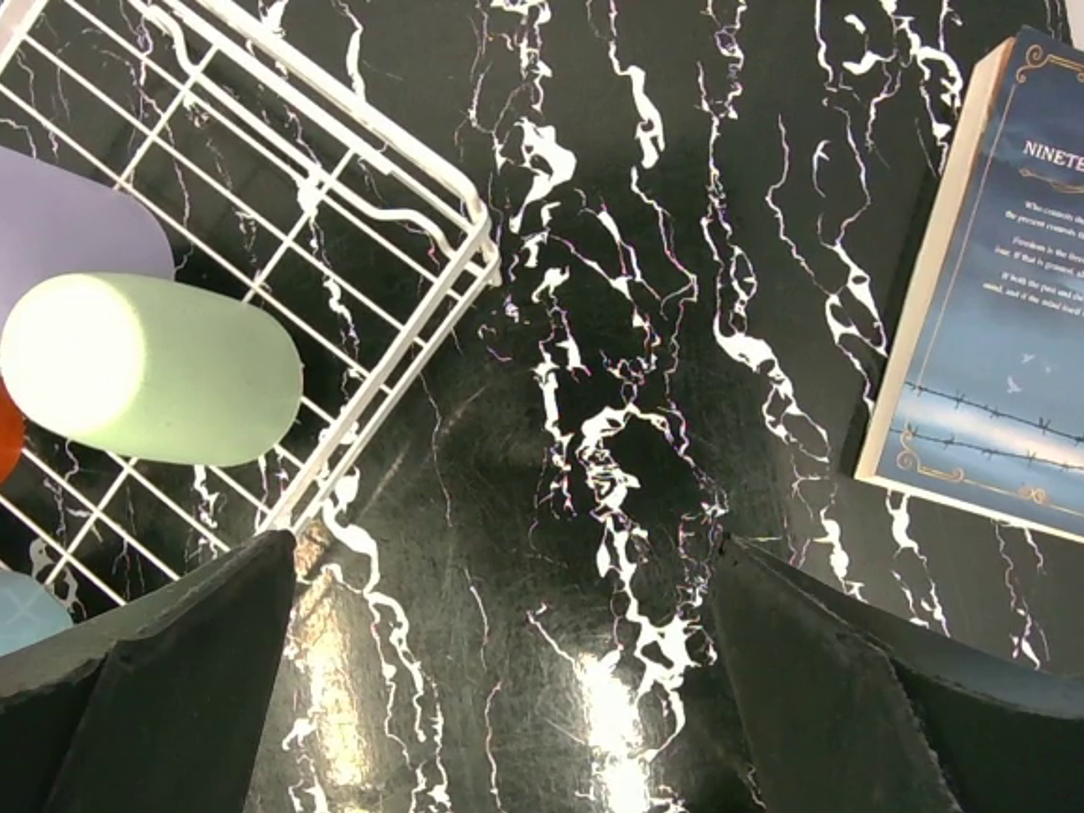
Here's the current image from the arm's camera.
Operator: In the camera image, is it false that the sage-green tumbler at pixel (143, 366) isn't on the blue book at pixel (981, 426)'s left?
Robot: yes
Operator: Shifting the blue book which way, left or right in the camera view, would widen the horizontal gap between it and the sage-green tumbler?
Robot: right
